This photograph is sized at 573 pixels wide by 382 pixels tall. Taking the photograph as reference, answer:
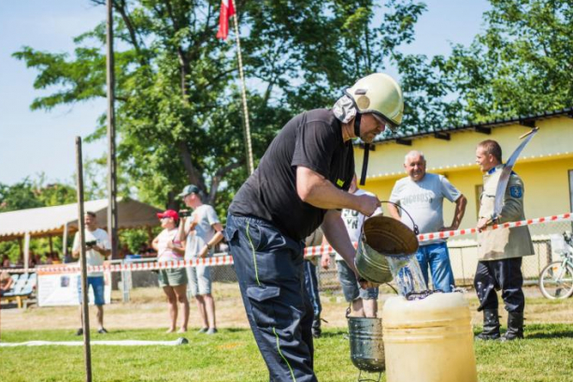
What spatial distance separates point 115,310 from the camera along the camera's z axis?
18572mm

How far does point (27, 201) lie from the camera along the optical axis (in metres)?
65.4

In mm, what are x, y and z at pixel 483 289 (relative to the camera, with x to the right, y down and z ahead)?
(2141, 1072, 8005)

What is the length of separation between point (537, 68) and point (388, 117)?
100 ft

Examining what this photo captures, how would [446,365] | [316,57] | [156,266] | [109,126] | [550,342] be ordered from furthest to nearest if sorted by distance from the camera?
1. [316,57]
2. [109,126]
3. [156,266]
4. [550,342]
5. [446,365]

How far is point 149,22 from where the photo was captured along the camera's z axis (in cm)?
3107

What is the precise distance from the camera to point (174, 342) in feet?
31.9

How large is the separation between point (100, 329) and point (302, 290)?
865 cm

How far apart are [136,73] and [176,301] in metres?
20.9

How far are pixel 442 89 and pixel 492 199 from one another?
1059 inches

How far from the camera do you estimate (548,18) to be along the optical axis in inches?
1251

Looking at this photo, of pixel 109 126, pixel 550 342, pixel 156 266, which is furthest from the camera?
pixel 109 126

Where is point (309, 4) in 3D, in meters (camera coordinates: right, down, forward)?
(0.95, -7.61, 29.99)

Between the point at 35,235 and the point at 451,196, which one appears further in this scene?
the point at 35,235

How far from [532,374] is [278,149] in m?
2.78

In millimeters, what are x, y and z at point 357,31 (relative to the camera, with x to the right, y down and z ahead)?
(3016, -6777, 31300)

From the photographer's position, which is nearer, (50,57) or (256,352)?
(256,352)

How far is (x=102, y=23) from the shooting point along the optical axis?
105 feet

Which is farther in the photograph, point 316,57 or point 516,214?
point 316,57

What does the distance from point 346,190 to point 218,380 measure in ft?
8.86

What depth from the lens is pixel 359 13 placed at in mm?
30729

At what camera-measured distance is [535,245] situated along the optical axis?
1700cm

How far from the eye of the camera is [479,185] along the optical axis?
811 inches
